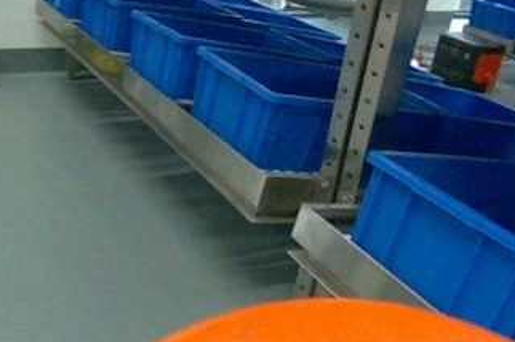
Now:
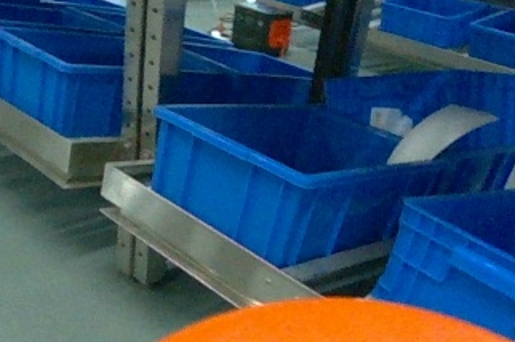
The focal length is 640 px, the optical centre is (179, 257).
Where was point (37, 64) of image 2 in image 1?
[240, 90]
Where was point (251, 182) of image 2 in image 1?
[478, 254]
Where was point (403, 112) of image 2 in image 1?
out of view
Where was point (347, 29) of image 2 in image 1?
out of view
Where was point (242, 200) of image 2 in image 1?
[462, 271]
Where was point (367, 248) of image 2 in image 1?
out of view
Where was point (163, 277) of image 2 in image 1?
hidden
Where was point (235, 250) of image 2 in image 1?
hidden
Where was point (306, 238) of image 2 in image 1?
out of view
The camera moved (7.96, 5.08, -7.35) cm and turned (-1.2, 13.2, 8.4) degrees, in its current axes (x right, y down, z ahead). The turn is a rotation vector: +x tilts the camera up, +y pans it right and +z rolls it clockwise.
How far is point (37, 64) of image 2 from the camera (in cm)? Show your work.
Match in image 1: (240, 90)
Lens distortion: small
Corrected for the turn = (240, 90) rotated by (1.2, -13.2, -8.4) degrees = (66, 78)
Shift in x = 66 - 37 = 29 px
Pixels from centre = 66 - 179 = -113 px
Depth = (focal length * move right - pixels from centre * move ahead) / shift = (640 * 7.96 - (-113) * (-7.35)) / 29 = (5094.4 - 830.55) / 29 = 4263.85 / 29 = 147.0 cm
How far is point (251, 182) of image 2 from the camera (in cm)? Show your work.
Match in image 1: (478, 254)
Lens distortion: small
Corrected for the turn = (478, 254) rotated by (1.2, -13.2, -8.4) degrees = (310, 211)
Shift in x = 310 - 251 = 59 px
Pixels from centre = 310 - 179 = 131 px
Depth = (focal length * move right - pixels from centre * move ahead) / shift = (640 * 7.96 - 131 * (-7.35)) / 59 = (5094.4 - (-962.85)) / 59 = 6057.25 / 59 = 102.7 cm
